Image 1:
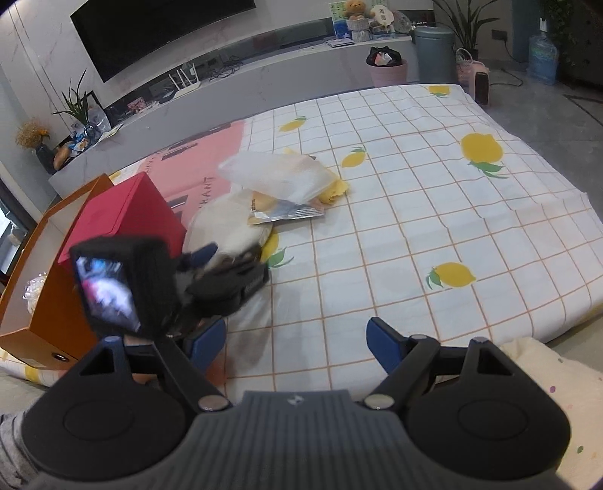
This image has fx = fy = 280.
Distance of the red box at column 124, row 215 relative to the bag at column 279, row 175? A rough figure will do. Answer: 185 millimeters.
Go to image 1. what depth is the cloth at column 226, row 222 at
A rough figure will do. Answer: 360 millimeters.
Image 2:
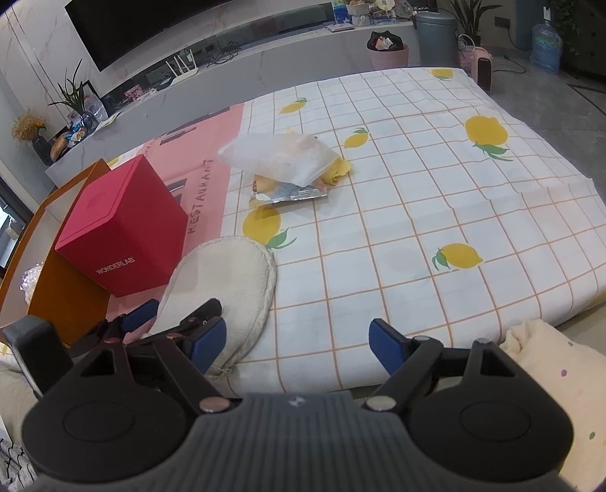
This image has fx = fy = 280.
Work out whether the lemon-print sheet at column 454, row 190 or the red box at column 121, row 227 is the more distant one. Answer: The lemon-print sheet.
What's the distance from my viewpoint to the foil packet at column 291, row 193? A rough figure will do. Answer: 318 millimeters.
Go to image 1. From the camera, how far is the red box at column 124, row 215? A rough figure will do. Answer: 251 millimeters.
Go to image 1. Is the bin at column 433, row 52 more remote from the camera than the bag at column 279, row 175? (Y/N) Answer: Y.
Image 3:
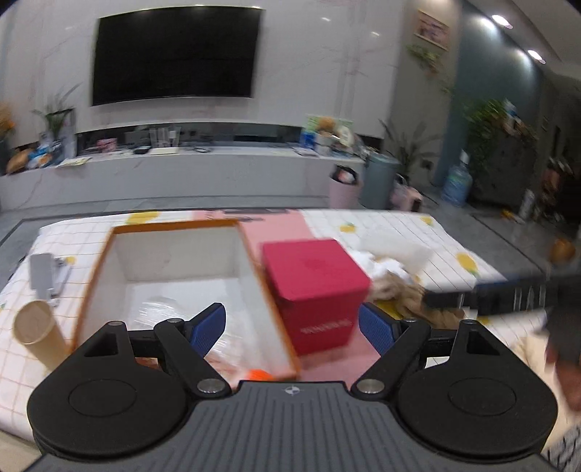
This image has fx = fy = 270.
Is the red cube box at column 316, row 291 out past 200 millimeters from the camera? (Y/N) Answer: Y.
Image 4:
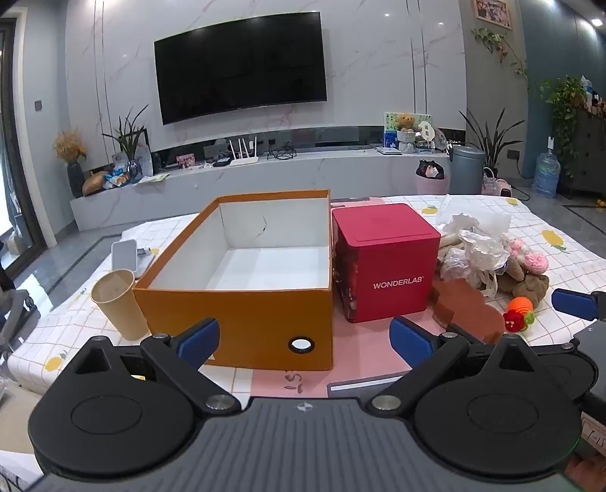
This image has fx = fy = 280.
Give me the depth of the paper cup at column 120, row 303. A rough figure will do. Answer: 298 millimeters.
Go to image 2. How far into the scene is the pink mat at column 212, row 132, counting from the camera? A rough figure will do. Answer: 512 millimeters.
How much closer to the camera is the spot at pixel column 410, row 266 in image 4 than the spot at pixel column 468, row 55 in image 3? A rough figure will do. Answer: 1442 millimeters.
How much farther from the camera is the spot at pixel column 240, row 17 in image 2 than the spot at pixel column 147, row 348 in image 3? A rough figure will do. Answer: 1190 millimeters.
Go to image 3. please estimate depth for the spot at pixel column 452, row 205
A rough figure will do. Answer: 2306 millimeters.
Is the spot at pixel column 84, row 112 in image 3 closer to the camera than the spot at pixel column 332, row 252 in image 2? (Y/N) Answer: N.
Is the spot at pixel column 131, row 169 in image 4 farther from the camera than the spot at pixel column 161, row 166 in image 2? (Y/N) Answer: Y.
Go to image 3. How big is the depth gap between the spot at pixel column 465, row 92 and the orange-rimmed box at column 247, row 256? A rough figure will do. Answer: 1627 millimeters.
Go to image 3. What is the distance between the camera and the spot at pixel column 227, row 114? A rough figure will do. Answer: 1722 millimeters.
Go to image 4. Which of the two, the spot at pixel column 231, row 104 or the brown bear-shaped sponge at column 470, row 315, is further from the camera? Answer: The spot at pixel column 231, row 104.
